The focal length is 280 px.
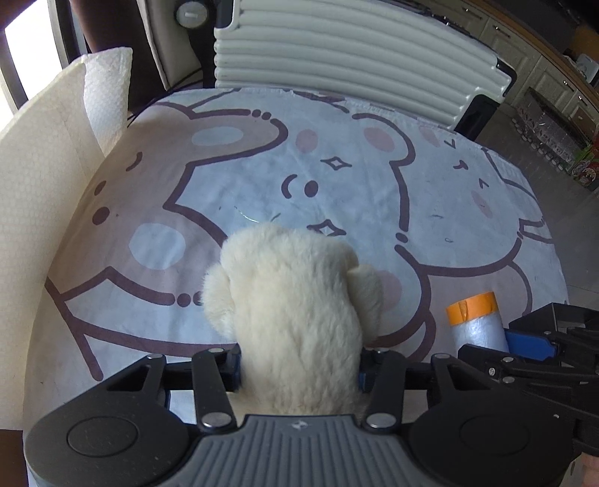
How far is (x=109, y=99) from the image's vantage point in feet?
0.810

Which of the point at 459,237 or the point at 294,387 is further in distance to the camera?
the point at 459,237

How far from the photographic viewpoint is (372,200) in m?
0.293

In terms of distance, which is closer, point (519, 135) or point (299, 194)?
point (299, 194)

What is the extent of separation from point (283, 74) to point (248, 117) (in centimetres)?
10.1

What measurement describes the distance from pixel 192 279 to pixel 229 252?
120mm

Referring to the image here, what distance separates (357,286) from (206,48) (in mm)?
440

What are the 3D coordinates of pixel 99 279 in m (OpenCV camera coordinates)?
(-0.193, 0.005, 0.221)

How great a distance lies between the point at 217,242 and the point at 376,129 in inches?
10.93

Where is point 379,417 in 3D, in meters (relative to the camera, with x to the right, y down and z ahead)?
(0.020, 0.035, 0.061)

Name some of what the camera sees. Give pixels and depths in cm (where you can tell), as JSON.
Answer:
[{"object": "white cartoon-bear cloth", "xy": [239, 175], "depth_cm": 28.5}, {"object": "cream honeycomb-textured sheet", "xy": [33, 195]}]

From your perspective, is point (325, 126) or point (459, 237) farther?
point (325, 126)

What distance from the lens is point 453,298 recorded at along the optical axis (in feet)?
0.839

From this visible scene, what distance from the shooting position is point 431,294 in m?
0.254

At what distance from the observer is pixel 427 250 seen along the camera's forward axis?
0.276 meters

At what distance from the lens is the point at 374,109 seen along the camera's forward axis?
363mm

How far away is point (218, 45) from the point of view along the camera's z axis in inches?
11.43

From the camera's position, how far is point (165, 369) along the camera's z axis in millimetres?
86
